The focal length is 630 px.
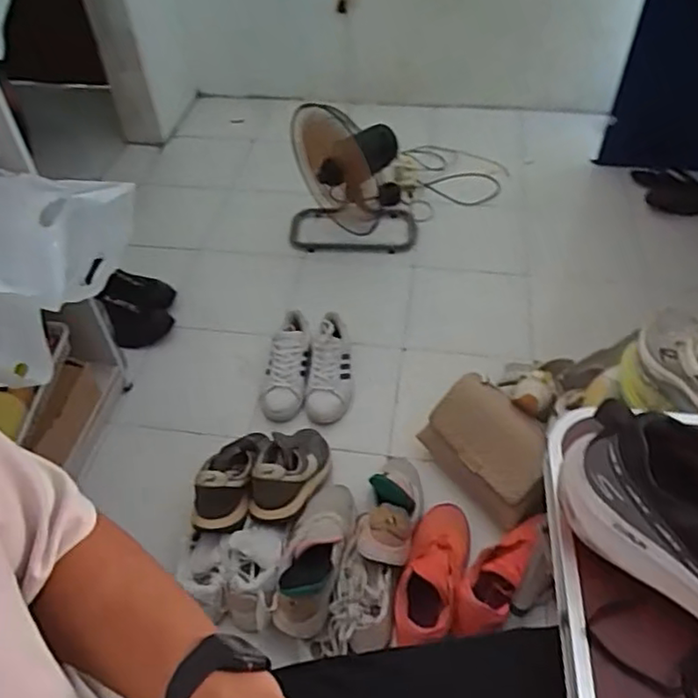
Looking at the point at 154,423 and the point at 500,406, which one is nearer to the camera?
the point at 500,406

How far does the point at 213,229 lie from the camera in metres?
1.71

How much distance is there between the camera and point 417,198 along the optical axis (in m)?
1.82

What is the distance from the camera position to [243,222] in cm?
173.5

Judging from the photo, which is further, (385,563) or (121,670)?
(385,563)

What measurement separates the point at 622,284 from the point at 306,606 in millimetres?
1195

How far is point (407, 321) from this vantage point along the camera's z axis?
1812 mm

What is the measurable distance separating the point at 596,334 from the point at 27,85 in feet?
6.36

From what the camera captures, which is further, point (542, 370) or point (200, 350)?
point (200, 350)

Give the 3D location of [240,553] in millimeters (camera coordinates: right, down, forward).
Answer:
(-174, 328, 1022)

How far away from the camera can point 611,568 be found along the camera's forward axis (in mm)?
480

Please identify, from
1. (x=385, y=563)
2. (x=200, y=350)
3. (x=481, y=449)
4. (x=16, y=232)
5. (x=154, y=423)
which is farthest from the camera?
(x=200, y=350)

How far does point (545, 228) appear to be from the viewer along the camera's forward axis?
1740mm

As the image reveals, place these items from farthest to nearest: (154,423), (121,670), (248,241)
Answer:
1. (248,241)
2. (154,423)
3. (121,670)

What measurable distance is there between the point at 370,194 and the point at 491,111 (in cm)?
80.5

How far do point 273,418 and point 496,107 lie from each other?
151.4cm

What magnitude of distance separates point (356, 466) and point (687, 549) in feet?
2.80

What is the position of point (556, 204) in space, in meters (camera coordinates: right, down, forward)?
(0.584, -0.409, 1.782)

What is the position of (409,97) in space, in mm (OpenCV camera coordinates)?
(218, -907, 2267)

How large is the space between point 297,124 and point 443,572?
1.10 metres

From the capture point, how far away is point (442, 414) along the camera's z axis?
3.890ft

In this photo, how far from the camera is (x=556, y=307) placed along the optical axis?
67.73 inches

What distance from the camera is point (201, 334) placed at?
1489mm
